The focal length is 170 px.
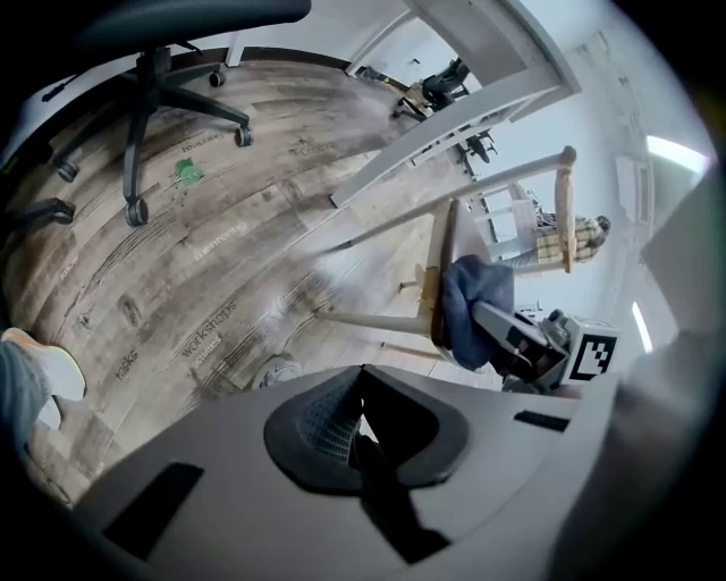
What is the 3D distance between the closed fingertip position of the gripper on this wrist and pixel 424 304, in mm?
173

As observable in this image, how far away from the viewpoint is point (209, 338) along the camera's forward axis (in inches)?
13.24

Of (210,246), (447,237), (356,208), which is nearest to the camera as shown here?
(447,237)

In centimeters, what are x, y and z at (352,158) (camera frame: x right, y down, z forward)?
(-3.9, -60.2, 69.8)

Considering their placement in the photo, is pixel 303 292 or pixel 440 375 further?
pixel 440 375

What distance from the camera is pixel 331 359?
21.58 inches

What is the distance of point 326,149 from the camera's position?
60.9 centimetres

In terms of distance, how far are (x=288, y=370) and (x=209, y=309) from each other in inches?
10.19

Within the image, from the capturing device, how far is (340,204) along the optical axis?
23.24 inches

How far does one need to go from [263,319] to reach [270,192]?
388 mm

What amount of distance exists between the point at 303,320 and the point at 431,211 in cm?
46.7

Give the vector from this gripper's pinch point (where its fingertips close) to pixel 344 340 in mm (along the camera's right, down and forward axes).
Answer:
(-65, 141, 477)

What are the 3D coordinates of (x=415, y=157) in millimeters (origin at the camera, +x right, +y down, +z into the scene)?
(408, -956, 1064)

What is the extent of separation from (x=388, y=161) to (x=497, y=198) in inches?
131.72

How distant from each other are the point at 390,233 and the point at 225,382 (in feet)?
2.789

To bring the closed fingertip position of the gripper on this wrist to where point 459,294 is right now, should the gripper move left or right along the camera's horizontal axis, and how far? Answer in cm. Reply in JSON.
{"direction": "right", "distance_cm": 11.9}

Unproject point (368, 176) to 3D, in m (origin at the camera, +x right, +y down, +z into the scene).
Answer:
(0.022, -0.325, 0.457)

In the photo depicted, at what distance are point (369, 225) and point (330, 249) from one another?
235mm

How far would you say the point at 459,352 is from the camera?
20.0cm

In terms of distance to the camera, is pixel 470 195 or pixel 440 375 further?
pixel 440 375

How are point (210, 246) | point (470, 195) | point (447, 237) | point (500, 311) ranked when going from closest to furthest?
point (500, 311), point (447, 237), point (470, 195), point (210, 246)

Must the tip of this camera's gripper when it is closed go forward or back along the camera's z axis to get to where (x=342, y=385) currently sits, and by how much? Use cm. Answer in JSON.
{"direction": "back", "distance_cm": 2.6}

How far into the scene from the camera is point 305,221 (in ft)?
1.754

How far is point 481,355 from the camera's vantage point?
19.3 centimetres

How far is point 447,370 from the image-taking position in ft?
3.518

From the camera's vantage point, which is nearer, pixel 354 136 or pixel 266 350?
pixel 266 350

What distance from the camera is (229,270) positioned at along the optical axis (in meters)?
0.385
